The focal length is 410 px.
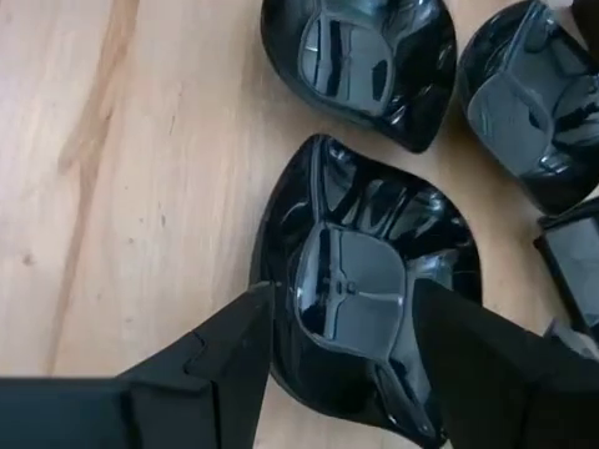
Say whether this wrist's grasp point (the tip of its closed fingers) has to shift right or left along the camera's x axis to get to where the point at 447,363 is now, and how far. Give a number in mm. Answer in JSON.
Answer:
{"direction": "right", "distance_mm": 20}

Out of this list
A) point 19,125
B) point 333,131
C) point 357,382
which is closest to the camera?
point 357,382

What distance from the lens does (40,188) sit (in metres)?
0.135

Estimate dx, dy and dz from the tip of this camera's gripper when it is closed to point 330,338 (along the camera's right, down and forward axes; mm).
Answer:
(-2, 15, 12)

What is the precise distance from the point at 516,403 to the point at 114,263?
0.121 meters

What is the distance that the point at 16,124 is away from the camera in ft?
0.454

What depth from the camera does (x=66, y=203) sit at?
5.35 inches

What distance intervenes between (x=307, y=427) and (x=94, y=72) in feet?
0.490

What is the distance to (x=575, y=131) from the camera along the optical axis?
0.173 meters

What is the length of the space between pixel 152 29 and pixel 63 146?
6.0 cm

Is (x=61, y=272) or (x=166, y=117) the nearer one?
(x=61, y=272)

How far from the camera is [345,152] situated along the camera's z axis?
138mm

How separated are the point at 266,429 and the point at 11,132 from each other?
5.23 inches

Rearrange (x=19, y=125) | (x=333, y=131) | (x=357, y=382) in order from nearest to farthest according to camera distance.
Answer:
(x=357, y=382), (x=19, y=125), (x=333, y=131)

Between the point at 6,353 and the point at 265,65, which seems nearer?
the point at 6,353

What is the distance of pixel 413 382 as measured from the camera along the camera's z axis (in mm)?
122

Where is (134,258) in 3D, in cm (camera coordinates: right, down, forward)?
(-5.6, 1.2, 13.7)

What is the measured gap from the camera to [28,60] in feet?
0.476

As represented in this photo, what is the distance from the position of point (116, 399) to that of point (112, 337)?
10.6cm

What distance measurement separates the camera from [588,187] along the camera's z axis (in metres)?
0.170

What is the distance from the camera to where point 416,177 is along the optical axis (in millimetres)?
141

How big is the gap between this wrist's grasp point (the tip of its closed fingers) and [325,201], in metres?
0.035

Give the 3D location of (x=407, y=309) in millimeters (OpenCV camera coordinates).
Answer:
(35, 27, 129)

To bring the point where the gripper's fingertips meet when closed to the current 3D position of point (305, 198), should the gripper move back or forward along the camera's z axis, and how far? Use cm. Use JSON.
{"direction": "forward", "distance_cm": 2.1}

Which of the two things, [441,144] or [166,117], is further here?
[441,144]

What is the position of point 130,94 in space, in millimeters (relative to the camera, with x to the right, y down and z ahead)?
(-64, -49, 151)
